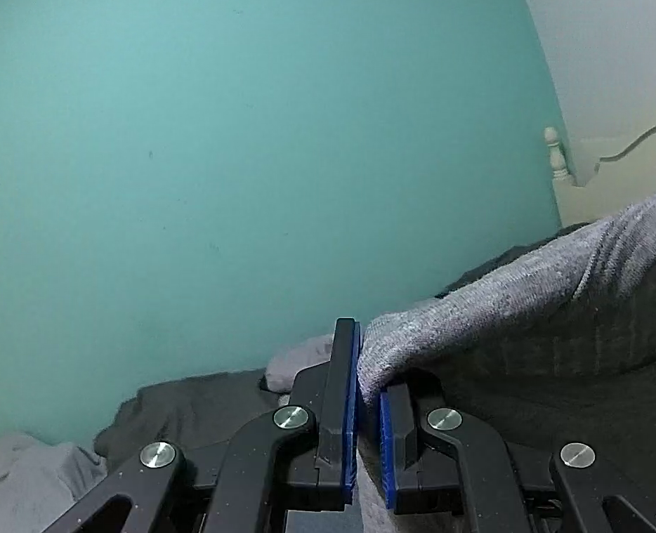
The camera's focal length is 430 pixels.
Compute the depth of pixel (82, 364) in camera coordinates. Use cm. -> 133.7 cm
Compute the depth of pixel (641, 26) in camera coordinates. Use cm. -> 87.4 cm
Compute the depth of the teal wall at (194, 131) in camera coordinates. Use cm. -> 126.7 cm
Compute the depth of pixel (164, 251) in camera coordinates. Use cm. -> 132.4 cm
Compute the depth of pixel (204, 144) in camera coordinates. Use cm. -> 128.2 cm
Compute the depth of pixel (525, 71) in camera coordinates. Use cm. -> 141.7 cm
